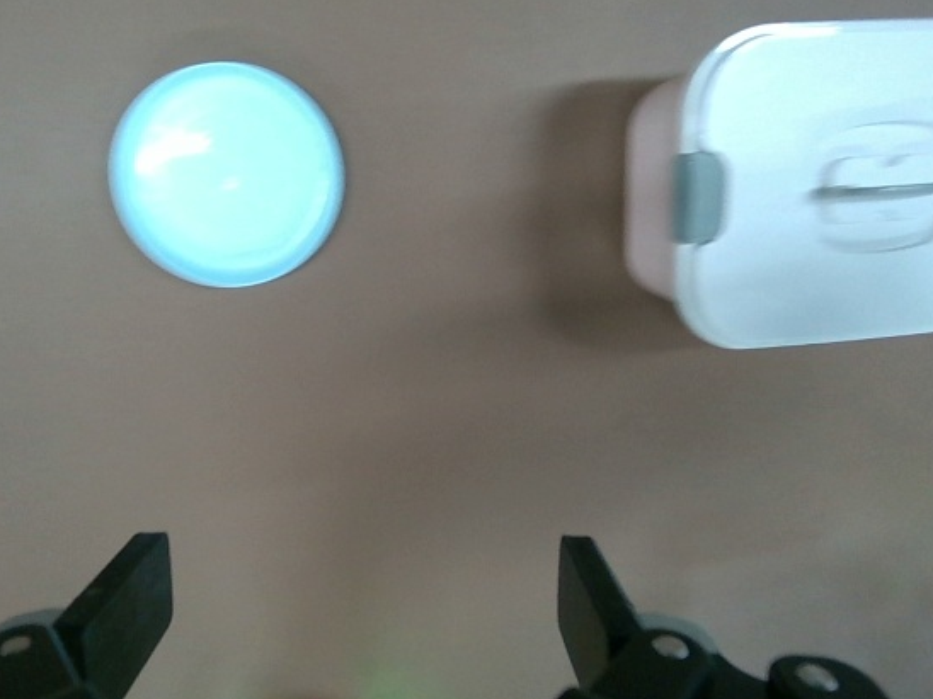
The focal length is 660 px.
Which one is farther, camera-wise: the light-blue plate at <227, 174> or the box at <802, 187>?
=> The light-blue plate
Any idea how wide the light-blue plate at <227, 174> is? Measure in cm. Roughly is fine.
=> 20 centimeters
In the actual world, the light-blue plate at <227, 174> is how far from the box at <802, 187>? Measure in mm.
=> 456 millimeters
